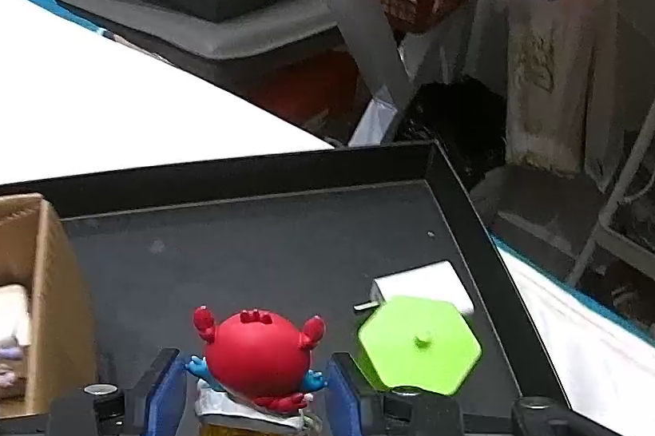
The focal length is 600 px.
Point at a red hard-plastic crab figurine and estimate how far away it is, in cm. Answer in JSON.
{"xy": [258, 353], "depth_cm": 12.0}
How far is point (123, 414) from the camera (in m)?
0.10
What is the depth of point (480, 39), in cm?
81.2
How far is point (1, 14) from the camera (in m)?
0.61
